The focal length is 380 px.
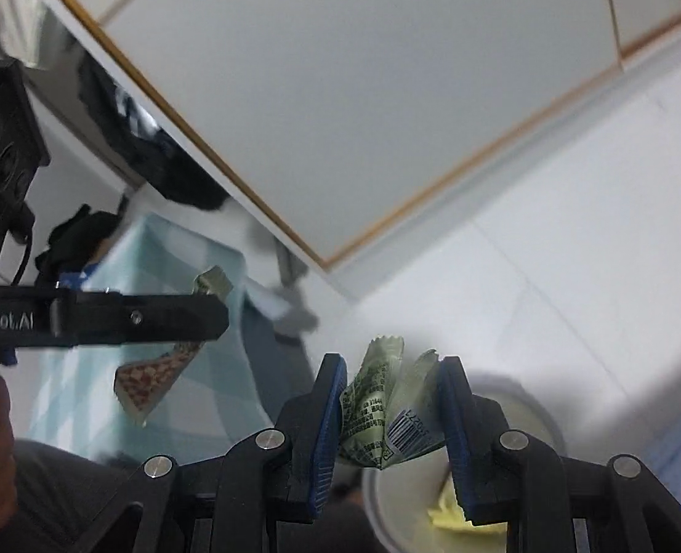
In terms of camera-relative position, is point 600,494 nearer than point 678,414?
Yes

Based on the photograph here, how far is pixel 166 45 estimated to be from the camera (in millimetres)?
372

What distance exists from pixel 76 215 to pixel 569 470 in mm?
2024

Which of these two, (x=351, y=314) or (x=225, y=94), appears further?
(x=351, y=314)

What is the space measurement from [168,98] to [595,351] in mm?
719

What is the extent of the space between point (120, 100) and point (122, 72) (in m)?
0.166

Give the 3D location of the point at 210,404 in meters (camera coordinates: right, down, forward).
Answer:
(-0.159, 0.152, 0.420)

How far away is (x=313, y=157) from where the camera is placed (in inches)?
21.70

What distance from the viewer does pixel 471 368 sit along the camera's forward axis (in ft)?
1.970

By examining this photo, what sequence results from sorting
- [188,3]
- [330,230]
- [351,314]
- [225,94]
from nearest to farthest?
[188,3]
[225,94]
[330,230]
[351,314]

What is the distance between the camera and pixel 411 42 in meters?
0.464

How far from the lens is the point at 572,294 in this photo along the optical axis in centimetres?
55.5

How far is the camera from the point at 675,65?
22.74 inches

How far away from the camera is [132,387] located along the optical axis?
0.129 metres

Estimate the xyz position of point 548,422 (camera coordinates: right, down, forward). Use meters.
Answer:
(0.198, 0.145, 0.311)

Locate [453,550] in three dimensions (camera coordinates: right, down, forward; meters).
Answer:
(0.109, 0.296, 0.317)

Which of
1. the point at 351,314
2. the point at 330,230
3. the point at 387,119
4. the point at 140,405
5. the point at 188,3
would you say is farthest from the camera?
the point at 351,314

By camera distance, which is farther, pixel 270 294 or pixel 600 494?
pixel 270 294

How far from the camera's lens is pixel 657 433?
14.58 inches

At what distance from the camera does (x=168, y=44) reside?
14.64 inches

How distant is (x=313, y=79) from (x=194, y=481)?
1.653 feet

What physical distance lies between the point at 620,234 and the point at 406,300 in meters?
0.437

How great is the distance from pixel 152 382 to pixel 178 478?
3.12 inches
